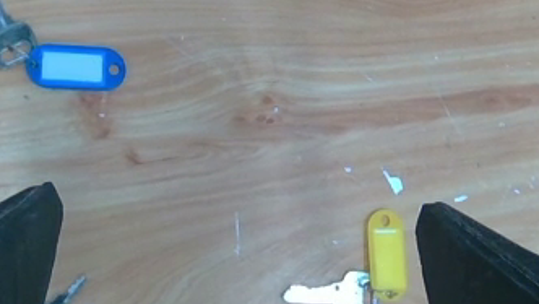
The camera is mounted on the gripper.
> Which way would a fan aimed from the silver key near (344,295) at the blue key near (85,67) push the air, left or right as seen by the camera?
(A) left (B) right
A
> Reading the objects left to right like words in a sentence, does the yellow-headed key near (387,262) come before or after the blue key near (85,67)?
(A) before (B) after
B
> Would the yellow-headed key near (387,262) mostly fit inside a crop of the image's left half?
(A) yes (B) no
B
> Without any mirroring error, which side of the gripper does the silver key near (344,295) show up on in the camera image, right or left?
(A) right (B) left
A
